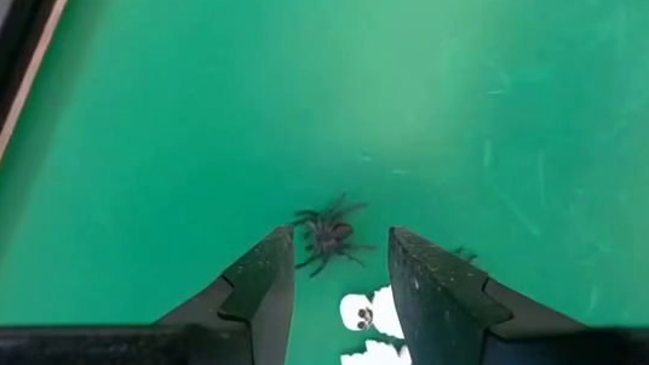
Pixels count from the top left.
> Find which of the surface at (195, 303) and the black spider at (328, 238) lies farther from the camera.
the black spider at (328, 238)
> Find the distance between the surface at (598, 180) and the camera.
approximately 17.0 cm
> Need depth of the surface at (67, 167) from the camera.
approximately 13.7 cm
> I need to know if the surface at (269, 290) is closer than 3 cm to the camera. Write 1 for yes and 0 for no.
0
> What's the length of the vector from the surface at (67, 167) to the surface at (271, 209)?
approximately 7.6 cm
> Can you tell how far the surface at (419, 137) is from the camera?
approximately 15.6 cm
